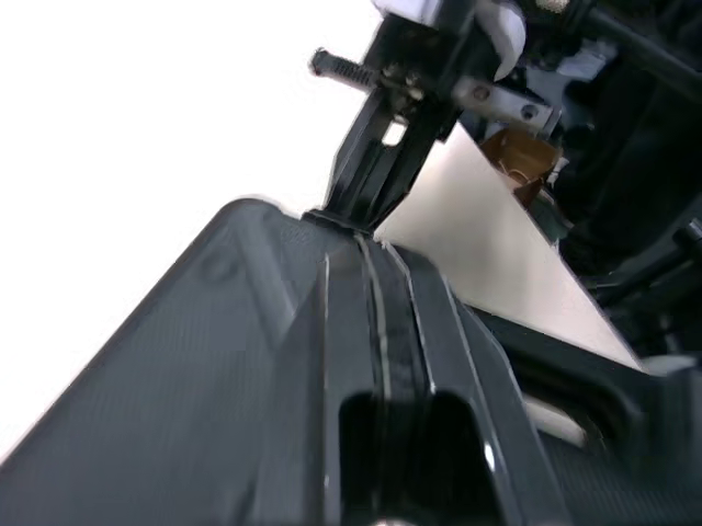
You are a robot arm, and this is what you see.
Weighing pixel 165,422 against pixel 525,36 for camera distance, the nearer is pixel 165,422.
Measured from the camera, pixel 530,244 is 27.0 cm away.
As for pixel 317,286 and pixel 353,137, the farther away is pixel 353,137.
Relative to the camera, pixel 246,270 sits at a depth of 11.1 cm.
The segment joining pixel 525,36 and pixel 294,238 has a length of 12.7 cm.
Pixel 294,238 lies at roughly 11.2 cm from the camera.
